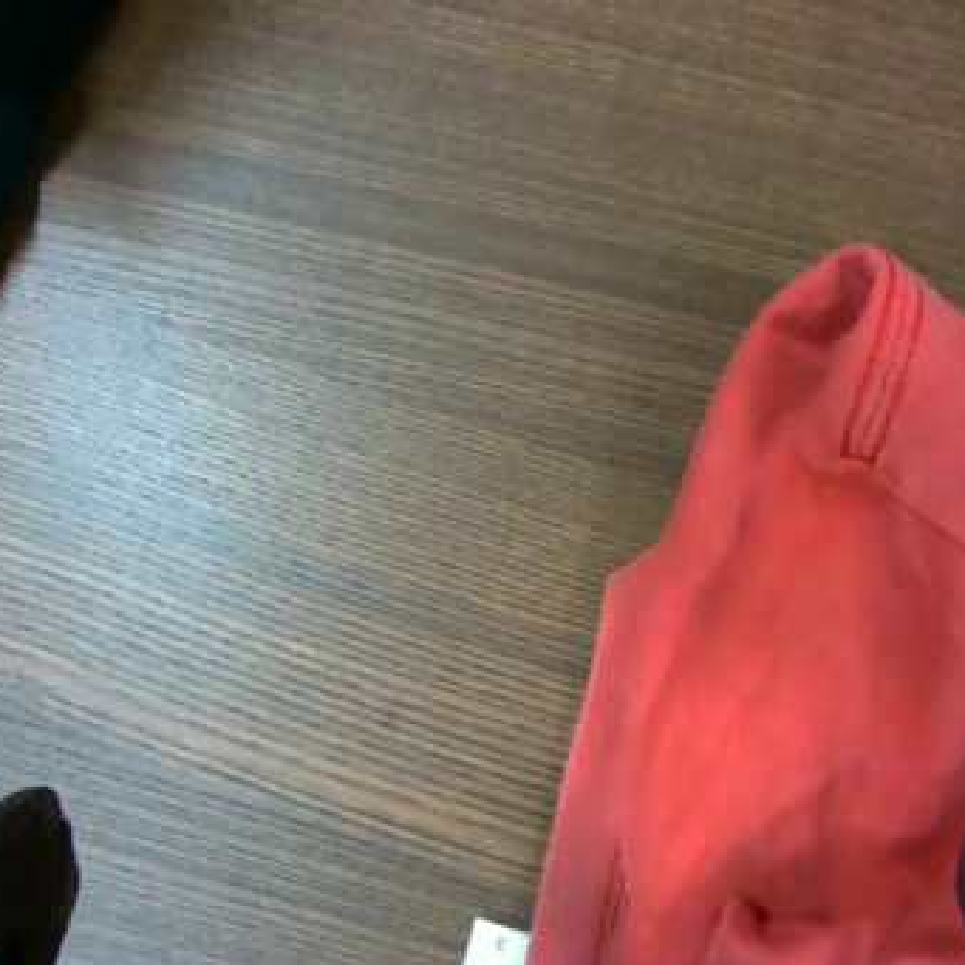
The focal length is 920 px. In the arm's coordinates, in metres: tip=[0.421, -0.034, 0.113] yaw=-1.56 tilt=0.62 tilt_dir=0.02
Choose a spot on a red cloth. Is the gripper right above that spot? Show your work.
Red cloth: pixel (940, 609)
Where the gripper would land: (524, 741)
Offset right in the image ≈ 0.090 m
Offset up in the image ≈ 0.029 m
Image right, in the arm's axes = (cos(yaw), sin(yaw)) = (cos(-1.56), sin(-1.56)) = (0.011, -1.000)
Image up, in the arm's axes = (-sin(yaw), cos(yaw)) = (1.000, 0.011)
Move = offset right × image right + offset up × image up = 0.090 × (0.011, -1.000) + 0.029 × (1.000, 0.011) = (0.030, -0.090) m
Target = tip + move = (0.421, -0.034) + (0.030, -0.090) = (0.451, -0.124) m
Length of the move = √(0.030² + (-0.090)²) = 0.095 m
Lined up (within 0.02 m)? 0.095 ≥ 0.02, so no
